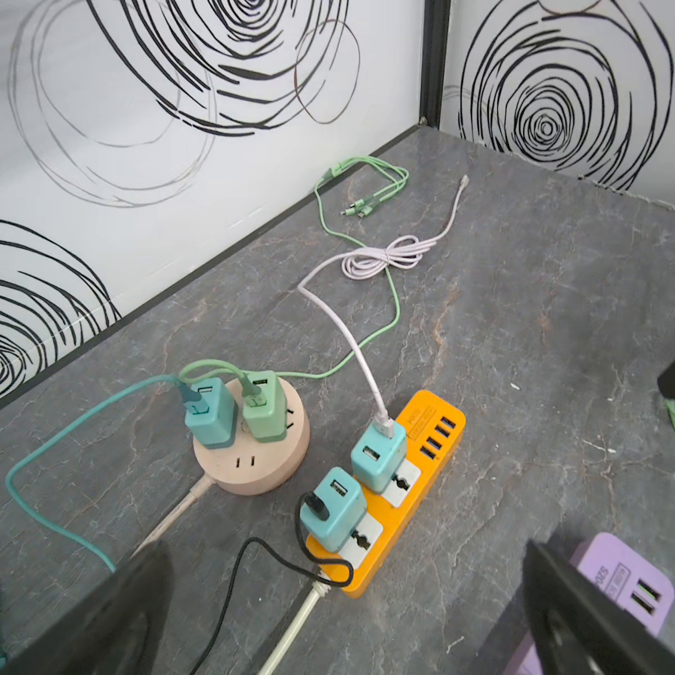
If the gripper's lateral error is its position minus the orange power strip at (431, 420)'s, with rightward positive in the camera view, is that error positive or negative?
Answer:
Negative
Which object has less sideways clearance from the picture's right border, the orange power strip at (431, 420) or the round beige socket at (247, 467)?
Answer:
The orange power strip
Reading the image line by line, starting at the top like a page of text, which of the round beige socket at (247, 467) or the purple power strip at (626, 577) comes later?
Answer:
The purple power strip
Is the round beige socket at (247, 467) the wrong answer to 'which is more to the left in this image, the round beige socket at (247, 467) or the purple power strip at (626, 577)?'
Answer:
No
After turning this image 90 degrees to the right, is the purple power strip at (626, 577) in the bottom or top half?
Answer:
Bottom
